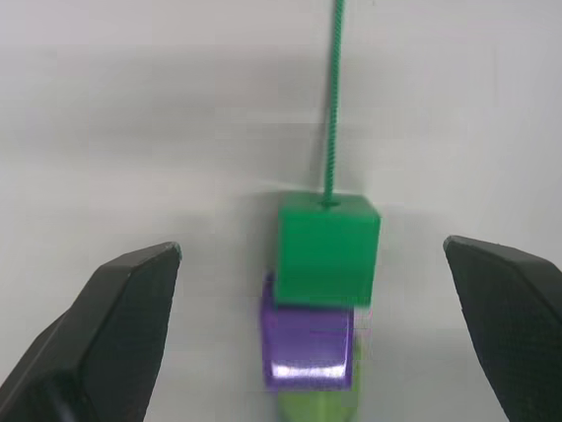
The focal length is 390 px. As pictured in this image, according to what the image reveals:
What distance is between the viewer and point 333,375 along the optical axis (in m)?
0.128

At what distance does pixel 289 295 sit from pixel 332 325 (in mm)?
19

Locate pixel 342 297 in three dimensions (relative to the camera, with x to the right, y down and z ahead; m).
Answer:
(0.019, 0.026, 0.117)

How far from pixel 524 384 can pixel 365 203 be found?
6.8 cm

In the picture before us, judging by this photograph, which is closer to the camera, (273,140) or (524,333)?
(524,333)

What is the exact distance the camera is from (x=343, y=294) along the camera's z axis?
117 mm

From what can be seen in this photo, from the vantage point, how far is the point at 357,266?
0.115 m

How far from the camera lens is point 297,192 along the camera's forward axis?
0.454 ft

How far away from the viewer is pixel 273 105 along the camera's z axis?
0.133 meters

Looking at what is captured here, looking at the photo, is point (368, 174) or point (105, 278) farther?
point (368, 174)

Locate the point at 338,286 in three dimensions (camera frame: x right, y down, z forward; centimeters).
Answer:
(1.7, 2.3, 11.6)

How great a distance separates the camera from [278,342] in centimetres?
12.7

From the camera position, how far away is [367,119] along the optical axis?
133 millimetres

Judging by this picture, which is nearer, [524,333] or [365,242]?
[524,333]

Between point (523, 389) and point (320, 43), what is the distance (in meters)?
0.110

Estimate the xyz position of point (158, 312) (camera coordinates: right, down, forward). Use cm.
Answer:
(-2.7, 2.2, 8.4)

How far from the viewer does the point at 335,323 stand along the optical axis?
12.4 centimetres

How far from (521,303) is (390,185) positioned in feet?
0.234

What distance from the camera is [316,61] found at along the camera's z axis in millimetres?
130

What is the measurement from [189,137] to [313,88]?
0.149 ft
